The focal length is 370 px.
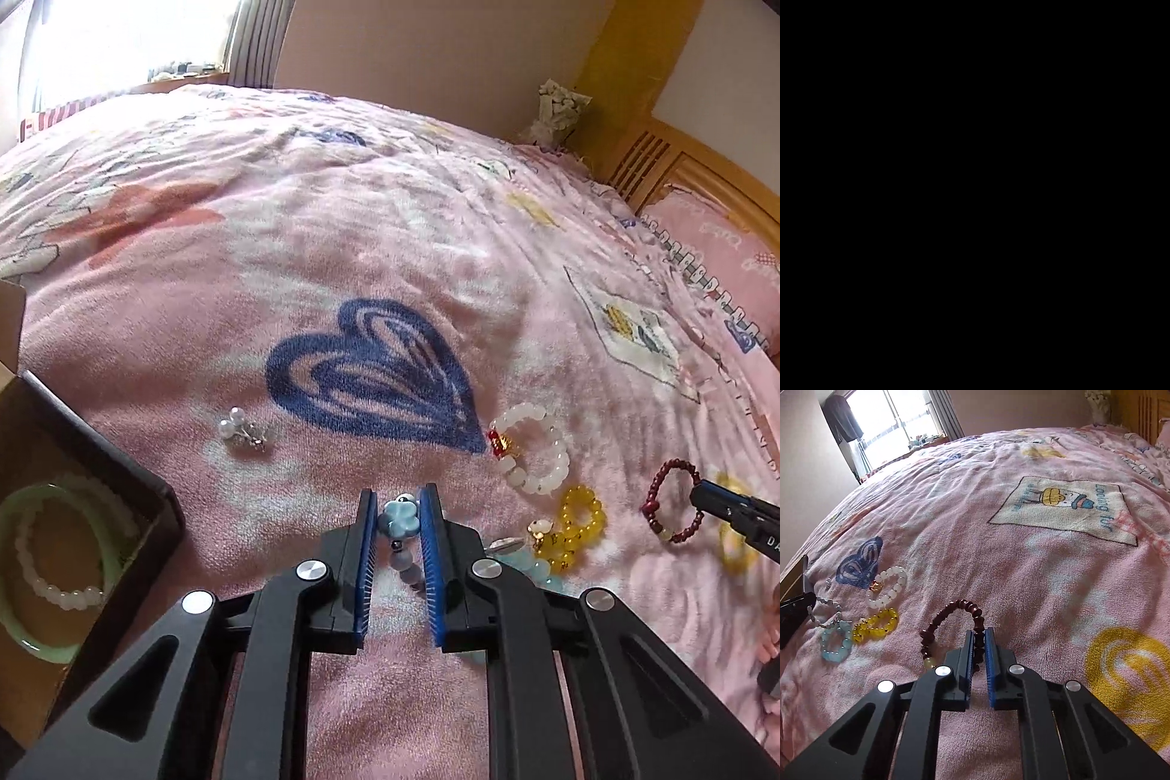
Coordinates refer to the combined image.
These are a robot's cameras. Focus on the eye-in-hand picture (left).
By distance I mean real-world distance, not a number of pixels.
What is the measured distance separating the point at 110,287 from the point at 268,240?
122 mm

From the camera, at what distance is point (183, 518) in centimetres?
12.5

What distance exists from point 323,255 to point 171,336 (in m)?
0.127

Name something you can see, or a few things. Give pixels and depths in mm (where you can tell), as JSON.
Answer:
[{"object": "pink bed blanket", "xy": [373, 240], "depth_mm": 295}, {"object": "white bead bracelet", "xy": [58, 597]}, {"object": "pale blue flower-bead bracelet", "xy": [400, 521]}, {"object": "green bangle", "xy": [8, 600]}]

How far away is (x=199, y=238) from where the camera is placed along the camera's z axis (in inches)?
9.12

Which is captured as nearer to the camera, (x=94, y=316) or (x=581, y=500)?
(x=94, y=316)

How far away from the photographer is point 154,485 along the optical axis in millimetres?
104

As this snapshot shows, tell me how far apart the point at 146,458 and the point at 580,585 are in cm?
22.8

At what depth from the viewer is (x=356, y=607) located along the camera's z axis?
0.069 meters

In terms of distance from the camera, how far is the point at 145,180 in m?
0.279

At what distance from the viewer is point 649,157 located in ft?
3.299

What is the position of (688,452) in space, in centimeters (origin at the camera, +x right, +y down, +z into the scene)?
(27.7, 5.3, 25.7)

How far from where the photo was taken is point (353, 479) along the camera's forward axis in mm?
165

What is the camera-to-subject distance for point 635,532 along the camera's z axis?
0.194 m

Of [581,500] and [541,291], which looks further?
[541,291]

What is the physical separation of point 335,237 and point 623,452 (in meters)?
0.281

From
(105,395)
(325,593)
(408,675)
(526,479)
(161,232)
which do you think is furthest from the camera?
(161,232)

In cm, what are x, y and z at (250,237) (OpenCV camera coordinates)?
(-10.5, -11.7, 24.9)
